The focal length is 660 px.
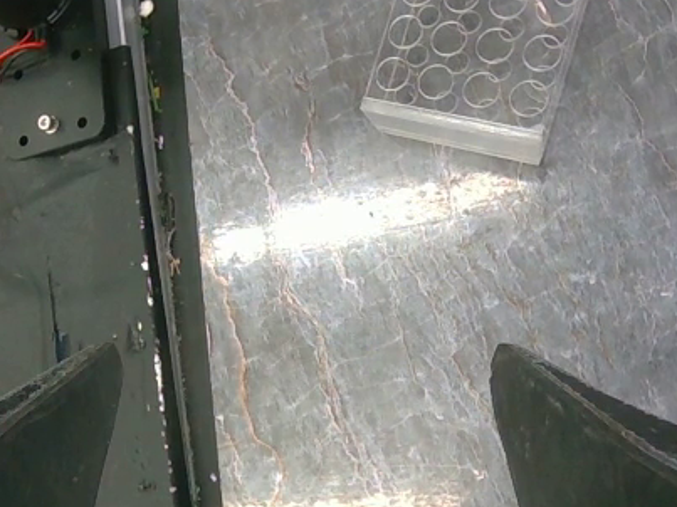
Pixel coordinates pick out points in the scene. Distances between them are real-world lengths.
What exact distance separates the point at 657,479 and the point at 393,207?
23.3 centimetres

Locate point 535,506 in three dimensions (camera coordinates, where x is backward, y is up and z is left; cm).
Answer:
(-12.2, -4.7, -3.7)

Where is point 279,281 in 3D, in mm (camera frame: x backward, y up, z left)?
(-319, -14, 29)

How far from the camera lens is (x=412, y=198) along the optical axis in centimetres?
30.5

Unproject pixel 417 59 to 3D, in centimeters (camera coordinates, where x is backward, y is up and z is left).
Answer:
(-28.8, 8.4, -3.4)

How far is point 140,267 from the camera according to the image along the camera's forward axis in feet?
1.121

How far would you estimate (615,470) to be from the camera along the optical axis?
0.297ft

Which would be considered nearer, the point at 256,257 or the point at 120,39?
the point at 256,257

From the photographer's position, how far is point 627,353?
0.271 metres

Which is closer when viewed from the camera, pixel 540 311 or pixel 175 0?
pixel 540 311

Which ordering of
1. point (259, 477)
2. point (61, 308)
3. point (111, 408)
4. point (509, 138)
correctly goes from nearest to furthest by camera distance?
point (111, 408) → point (509, 138) → point (259, 477) → point (61, 308)

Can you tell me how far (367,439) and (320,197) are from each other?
116 millimetres

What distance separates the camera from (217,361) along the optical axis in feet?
1.063

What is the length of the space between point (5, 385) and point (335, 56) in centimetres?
25.1

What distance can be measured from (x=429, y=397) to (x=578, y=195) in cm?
10.8

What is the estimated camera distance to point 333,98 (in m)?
0.322

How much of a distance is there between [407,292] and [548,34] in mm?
123

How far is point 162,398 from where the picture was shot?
1.080 ft

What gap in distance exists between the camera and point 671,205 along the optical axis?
0.896 ft

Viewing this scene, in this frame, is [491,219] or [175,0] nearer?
[491,219]

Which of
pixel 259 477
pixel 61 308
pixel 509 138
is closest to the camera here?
pixel 509 138

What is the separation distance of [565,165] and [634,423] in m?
0.208

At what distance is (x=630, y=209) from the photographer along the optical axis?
0.910 ft
